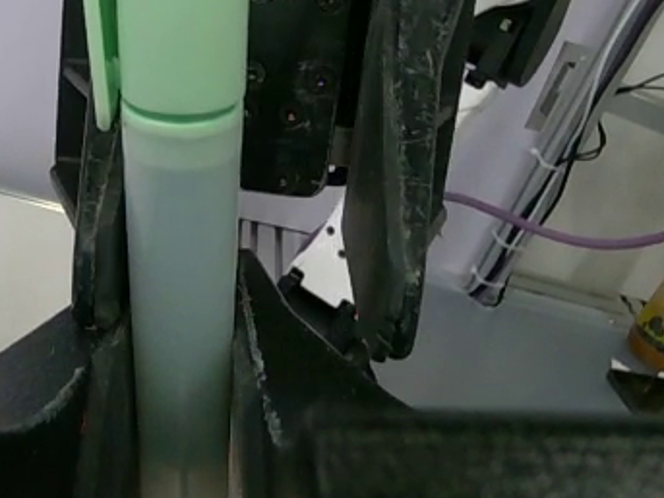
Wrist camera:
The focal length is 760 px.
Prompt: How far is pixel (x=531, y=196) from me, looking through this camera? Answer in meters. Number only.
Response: 0.874

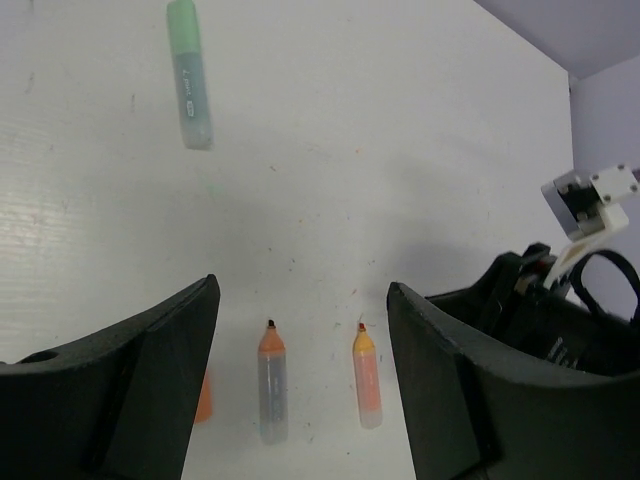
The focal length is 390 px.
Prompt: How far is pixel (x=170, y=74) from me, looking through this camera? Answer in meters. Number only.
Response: 0.321

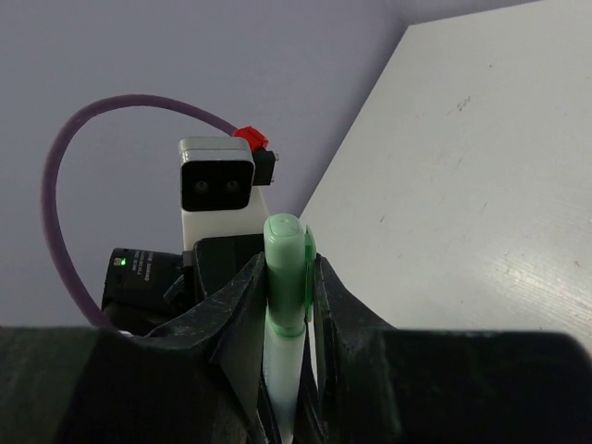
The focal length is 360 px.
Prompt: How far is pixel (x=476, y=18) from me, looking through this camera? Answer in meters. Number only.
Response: 0.605

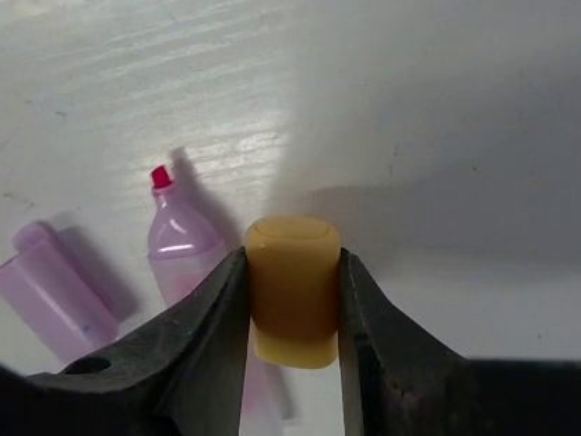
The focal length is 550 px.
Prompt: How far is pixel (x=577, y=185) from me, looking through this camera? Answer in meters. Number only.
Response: 0.141

